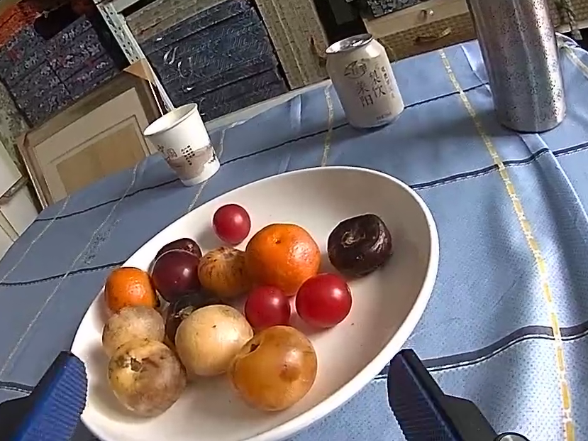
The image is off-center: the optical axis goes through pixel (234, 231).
Report x, y, z in inches for the paper cup, relative to the camera, with axes x right, y down, z forward. (-2.7, -4.7, 19.3)
